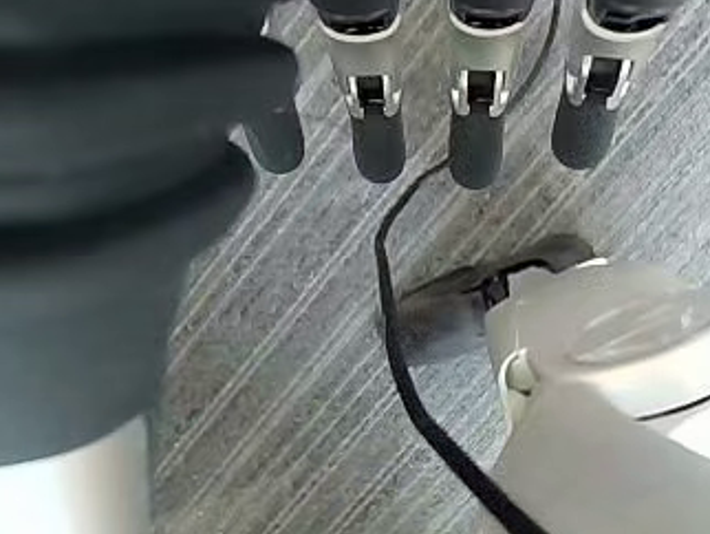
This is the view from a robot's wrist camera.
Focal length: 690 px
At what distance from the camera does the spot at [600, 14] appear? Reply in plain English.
Measured from the camera, the spot at [600, 14] is 14.8 centimetres away.
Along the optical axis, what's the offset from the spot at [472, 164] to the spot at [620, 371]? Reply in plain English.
The camera's distance to the spot at [620, 371] is greater than its distance to the spot at [472, 164] by 4.1 centimetres.
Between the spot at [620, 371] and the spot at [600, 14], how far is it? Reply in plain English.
Going straight from the spot at [600, 14] to the spot at [620, 371] covers 13.8 centimetres.
